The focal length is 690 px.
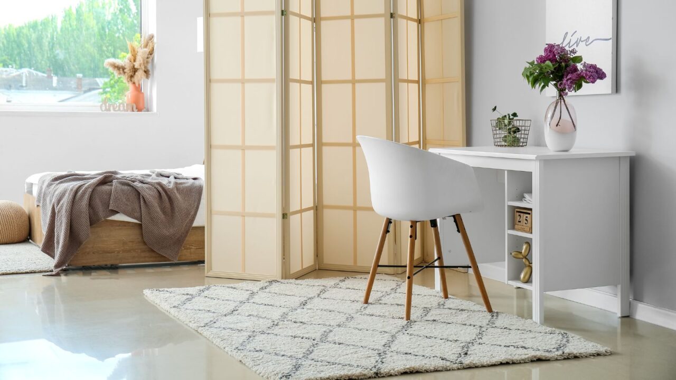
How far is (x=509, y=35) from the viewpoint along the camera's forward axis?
3785 mm

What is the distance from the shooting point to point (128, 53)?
6824 mm

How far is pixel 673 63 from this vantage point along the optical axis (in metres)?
2.83

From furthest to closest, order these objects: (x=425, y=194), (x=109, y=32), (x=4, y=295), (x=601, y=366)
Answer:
(x=109, y=32), (x=4, y=295), (x=425, y=194), (x=601, y=366)

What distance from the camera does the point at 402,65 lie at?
4105 millimetres

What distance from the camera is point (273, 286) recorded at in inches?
146

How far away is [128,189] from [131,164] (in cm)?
251

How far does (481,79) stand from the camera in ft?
13.2

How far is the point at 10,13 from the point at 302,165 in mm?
3957

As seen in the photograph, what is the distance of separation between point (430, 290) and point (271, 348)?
1.24 m

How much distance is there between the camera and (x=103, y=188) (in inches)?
168

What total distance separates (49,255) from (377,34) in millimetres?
2423

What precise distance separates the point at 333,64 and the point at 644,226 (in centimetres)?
197

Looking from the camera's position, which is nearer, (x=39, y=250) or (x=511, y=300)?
(x=511, y=300)

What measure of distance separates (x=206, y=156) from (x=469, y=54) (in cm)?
167

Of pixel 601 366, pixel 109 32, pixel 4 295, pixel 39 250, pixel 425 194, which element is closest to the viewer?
pixel 601 366

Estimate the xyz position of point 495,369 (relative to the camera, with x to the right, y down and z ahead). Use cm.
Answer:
(55, 63, 241)

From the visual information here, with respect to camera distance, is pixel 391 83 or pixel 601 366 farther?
pixel 391 83

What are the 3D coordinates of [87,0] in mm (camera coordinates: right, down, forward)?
(-2430, -1836, 6684)

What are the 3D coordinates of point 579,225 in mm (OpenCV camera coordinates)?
(1045, 154, 2980)

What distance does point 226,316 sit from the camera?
10.1 ft

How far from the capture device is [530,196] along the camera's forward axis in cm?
312
